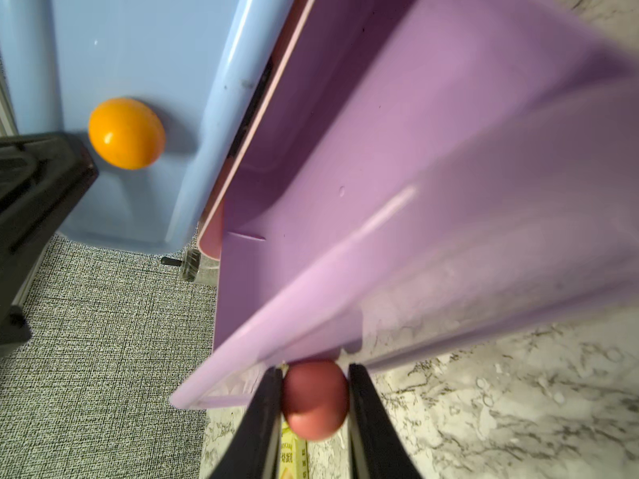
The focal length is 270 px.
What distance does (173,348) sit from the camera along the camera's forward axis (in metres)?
0.64

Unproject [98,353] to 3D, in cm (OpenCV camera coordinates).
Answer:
(-46.9, 22.4, 56.1)

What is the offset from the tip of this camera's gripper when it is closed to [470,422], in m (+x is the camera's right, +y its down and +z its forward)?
(0.090, 0.051, 0.065)

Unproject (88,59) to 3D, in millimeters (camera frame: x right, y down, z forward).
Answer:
(-75, -54, 84)

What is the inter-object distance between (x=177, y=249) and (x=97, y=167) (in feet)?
0.23

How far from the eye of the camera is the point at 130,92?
93 millimetres

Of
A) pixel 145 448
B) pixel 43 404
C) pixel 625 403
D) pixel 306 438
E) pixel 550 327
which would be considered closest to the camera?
pixel 306 438

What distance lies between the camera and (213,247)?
18.5 cm

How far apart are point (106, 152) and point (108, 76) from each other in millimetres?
24

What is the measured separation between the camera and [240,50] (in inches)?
3.46

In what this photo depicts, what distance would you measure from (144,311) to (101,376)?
13.8 centimetres

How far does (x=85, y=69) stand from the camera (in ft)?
0.28

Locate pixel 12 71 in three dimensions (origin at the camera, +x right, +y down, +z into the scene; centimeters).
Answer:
(-9.8, -5.0, 8.2)

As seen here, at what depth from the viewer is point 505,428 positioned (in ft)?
0.48

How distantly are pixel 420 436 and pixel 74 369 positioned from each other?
66.9 cm

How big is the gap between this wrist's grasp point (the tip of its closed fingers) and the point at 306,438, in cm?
1.6

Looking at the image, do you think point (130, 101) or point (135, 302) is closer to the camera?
point (130, 101)

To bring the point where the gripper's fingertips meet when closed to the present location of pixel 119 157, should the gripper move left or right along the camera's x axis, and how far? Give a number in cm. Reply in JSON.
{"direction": "left", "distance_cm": 7.0}

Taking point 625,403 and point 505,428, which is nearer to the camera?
point 625,403

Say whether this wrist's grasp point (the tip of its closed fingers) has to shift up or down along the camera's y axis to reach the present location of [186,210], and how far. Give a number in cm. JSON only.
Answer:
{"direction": "up", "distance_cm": 6.3}

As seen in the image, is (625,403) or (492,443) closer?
(625,403)

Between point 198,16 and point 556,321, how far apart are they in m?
0.19

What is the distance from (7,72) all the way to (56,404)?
670 millimetres

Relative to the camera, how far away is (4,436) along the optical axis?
0.45 meters

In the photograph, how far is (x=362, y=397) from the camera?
0.08 metres

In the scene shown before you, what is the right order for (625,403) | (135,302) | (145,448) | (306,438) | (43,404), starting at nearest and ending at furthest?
(306,438) < (625,403) < (43,404) < (145,448) < (135,302)

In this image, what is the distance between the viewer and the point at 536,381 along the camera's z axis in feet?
0.46
